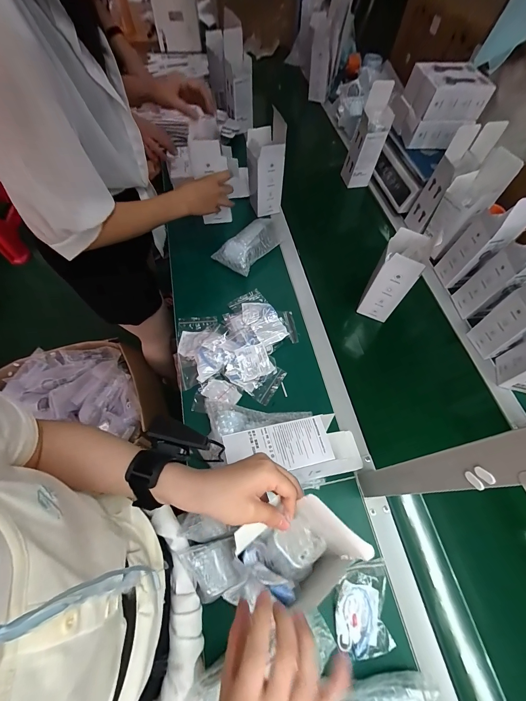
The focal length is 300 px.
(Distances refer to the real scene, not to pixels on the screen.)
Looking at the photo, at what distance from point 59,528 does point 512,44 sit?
68.7 centimetres

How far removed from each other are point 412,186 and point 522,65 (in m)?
0.366

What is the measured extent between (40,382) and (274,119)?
1.026 meters

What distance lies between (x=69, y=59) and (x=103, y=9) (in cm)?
159.3

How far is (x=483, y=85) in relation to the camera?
72.0 centimetres

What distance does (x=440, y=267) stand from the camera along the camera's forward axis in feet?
2.487

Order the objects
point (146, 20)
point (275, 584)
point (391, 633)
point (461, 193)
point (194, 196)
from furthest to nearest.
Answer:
point (146, 20)
point (461, 193)
point (194, 196)
point (391, 633)
point (275, 584)

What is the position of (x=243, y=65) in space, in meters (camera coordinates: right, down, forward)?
(-0.058, -0.848, 0.881)

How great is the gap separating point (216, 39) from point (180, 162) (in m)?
0.558

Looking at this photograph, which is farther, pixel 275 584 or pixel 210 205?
pixel 210 205

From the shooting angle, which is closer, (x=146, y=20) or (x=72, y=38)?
(x=72, y=38)

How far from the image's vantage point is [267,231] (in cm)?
80.4

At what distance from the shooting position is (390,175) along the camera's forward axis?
87.1cm

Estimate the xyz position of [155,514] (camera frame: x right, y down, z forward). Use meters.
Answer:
(-0.156, 0.239, 0.431)

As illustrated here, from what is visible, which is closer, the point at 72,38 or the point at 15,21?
the point at 15,21

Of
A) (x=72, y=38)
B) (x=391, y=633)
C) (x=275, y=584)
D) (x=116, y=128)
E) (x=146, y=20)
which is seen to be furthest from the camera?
(x=146, y=20)

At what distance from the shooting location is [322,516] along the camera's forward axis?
26.2 cm

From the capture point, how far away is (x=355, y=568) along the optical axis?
46.4cm

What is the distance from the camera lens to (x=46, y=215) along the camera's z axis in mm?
415

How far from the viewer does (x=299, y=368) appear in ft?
2.125

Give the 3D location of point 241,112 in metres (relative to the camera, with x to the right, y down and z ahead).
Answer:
(-0.074, -0.819, 1.017)

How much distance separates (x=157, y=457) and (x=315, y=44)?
141.9 cm

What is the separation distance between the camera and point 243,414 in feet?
1.762
